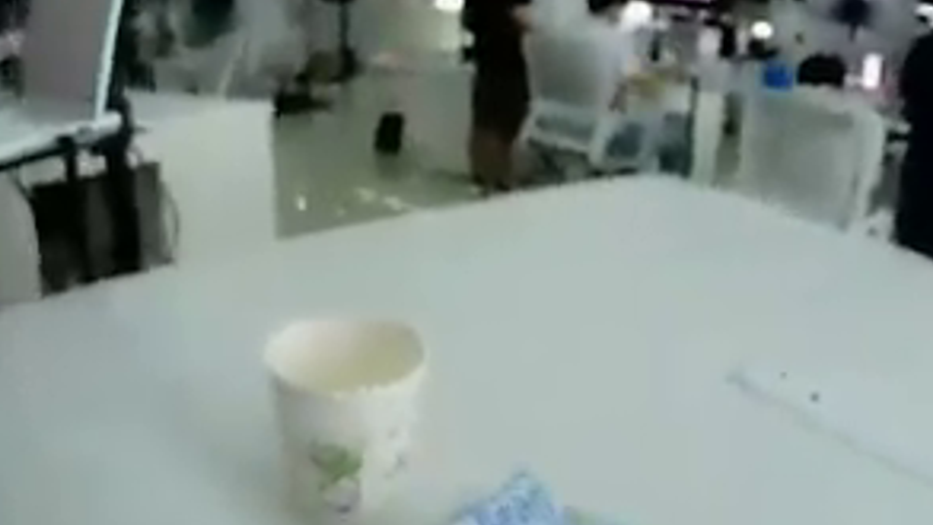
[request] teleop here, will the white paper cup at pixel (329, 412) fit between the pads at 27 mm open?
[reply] nope
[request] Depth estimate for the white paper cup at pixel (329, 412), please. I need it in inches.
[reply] 10.6 in or so.
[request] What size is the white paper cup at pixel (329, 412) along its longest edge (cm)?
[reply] 8.8 cm end to end.
